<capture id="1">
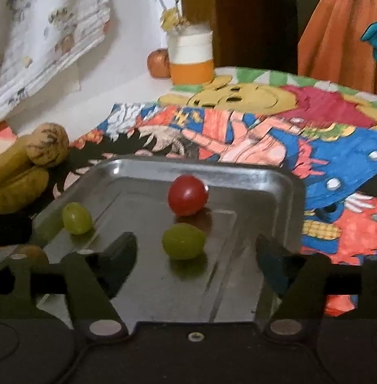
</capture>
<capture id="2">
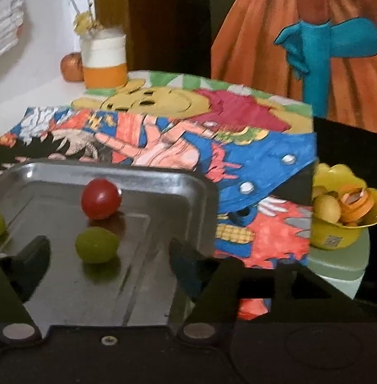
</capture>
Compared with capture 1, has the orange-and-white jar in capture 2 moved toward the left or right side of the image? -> left
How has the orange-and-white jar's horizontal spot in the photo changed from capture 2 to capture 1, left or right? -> right
